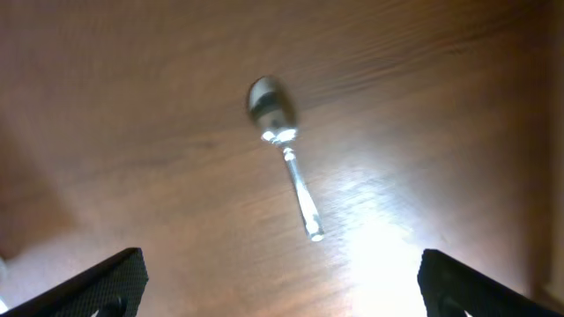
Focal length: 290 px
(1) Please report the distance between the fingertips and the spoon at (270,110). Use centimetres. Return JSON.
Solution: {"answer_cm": 20.4}
